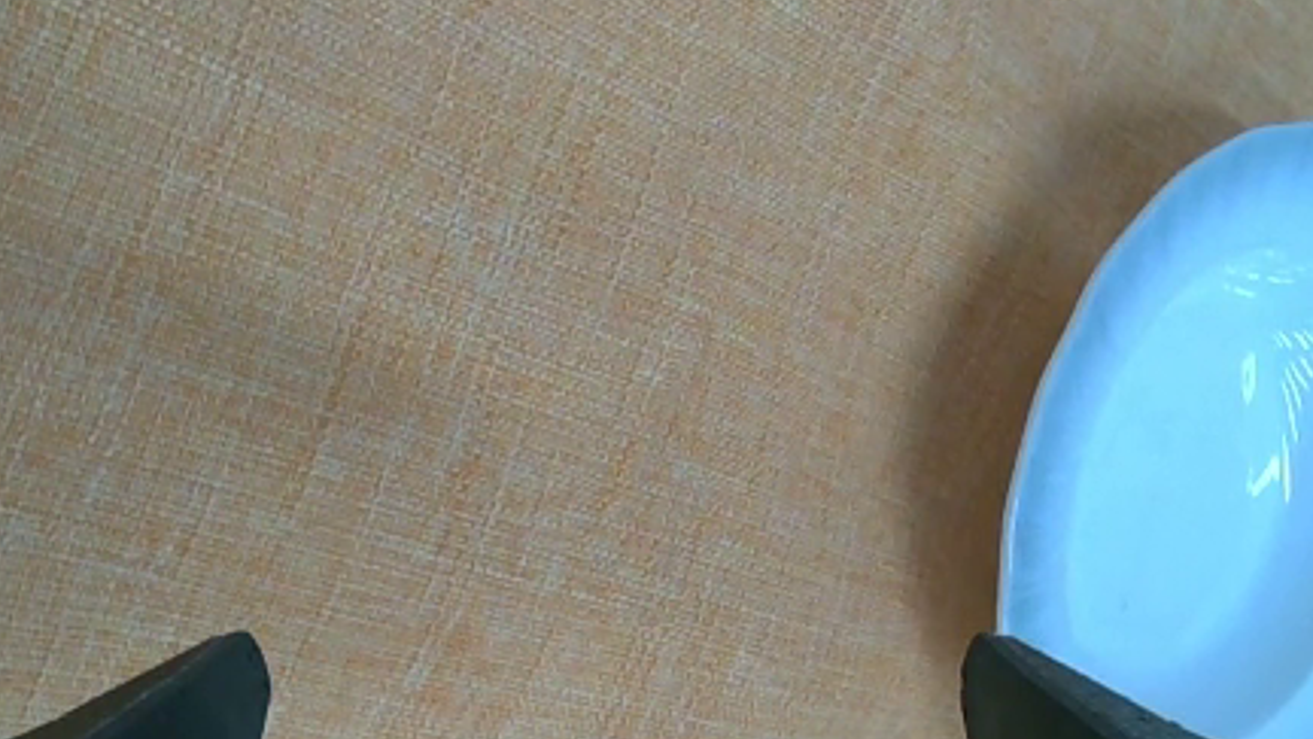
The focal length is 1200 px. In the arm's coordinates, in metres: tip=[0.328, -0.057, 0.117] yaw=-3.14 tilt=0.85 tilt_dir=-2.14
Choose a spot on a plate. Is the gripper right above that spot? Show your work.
Plate: at (1238, 503)
Going straight down, the gripper lands at: (352, 528)
Gap right in the picture ≈ 0.269 m
Gap up in the picture ≈ -0.018 m (as if seen from straight overhead; perspective puts the point's pixel above the landing spot)
Picture right, in the arm's axes = (cos(yaw), sin(yaw)) = (cos(-3.14), sin(-3.14)) = (-1.000, -0.002)
Picture up, in the arm's axes = (-sin(yaw), cos(yaw)) = (0.002, -1.000)
Move = gap right · picture right + gap up · picture up = 0.269 · (-1.000, -0.002) + (-0.018) · (0.002, -1.000) = (-0.269, 0.017) m
Goal = tip + move = (0.328, -0.057) + (-0.269, 0.017) = (0.059, -0.040) m
Length of the move = √((-0.269)² + 0.017²) = 0.270 m
Lined up (within 0.02 m)? 0.270 ≥ 0.02, so no
